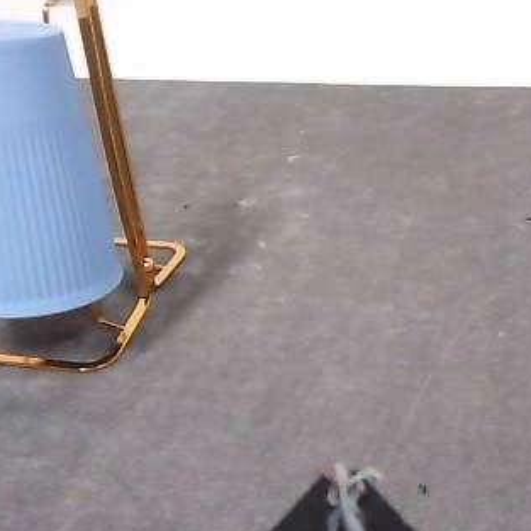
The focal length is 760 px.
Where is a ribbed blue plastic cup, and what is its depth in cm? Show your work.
Location: (9, 177)
Opposite edges: (2, 20), (27, 316)
Size in the image = √((27 - 2)² + (316 - 20)²) = 297 px
Real size ≈ 11.5 cm
Depth = focal length × real size / size in the image = 760 × 11.5 / 297 = 29.4 cm
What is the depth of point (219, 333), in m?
0.382
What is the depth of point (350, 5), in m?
0.694
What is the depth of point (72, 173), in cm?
31.3
